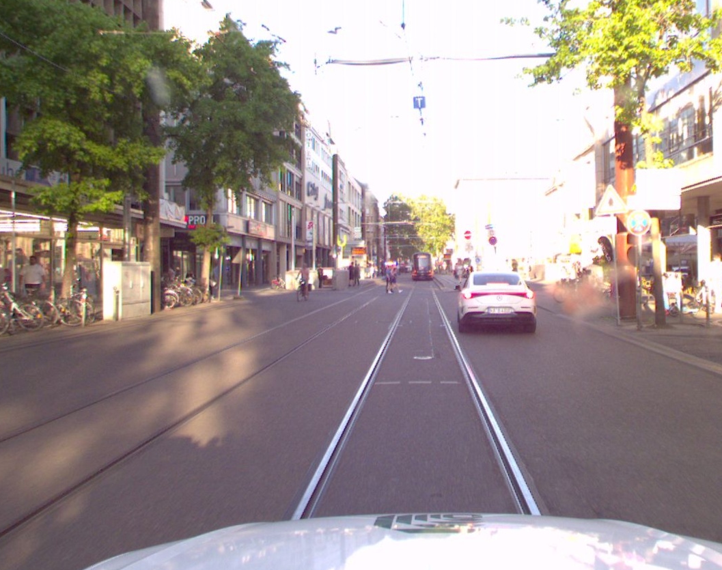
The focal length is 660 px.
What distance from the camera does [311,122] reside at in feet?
60.0

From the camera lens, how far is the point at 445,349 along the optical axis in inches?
493

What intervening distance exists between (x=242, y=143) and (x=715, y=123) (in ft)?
53.4

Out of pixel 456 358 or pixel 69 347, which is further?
pixel 69 347

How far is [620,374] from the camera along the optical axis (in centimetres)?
936

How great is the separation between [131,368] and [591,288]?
18018mm

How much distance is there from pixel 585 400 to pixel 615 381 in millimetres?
1446

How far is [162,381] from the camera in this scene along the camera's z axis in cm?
977

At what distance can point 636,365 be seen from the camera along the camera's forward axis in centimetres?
1010

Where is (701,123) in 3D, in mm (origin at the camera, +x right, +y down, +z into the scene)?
(12011, -5624, 22126)

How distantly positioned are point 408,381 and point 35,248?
20193 millimetres

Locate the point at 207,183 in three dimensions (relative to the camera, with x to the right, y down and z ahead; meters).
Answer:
(-6.09, -4.11, 27.45)

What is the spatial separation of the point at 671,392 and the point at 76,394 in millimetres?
7439

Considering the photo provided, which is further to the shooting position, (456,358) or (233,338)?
(233,338)

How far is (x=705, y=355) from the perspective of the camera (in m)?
11.2

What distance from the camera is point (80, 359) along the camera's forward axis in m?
11.9

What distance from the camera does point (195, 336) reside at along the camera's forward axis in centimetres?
1557

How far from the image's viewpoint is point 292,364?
1088cm

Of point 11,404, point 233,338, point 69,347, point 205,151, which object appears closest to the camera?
point 11,404

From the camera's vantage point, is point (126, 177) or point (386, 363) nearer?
point (386, 363)

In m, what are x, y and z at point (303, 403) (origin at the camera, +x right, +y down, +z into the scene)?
(-0.61, 1.32, 7.66)

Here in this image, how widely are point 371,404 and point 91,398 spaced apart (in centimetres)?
354

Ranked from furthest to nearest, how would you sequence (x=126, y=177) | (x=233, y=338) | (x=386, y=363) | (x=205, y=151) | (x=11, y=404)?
1. (x=205, y=151)
2. (x=126, y=177)
3. (x=233, y=338)
4. (x=386, y=363)
5. (x=11, y=404)
